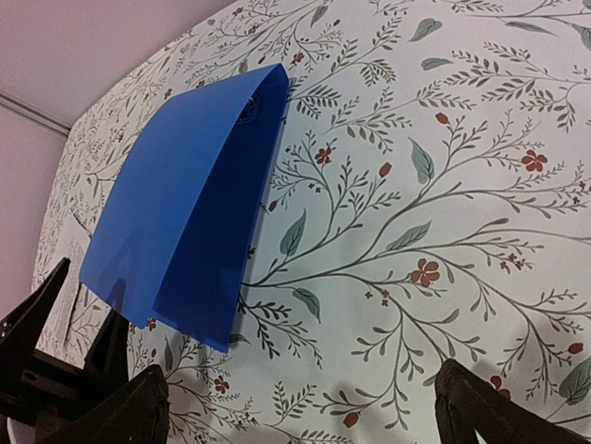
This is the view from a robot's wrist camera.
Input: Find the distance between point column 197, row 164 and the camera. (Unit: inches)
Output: Approx. 8.2 in
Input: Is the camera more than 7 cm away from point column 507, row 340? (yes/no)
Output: Yes
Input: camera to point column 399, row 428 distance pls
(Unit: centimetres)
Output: Approx. 14.3 cm
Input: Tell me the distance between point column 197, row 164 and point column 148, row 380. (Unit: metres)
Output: Approx. 0.155 m
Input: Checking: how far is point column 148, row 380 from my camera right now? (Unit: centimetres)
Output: Approx. 8.2 cm
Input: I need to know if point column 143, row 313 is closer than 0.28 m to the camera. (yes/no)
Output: Yes
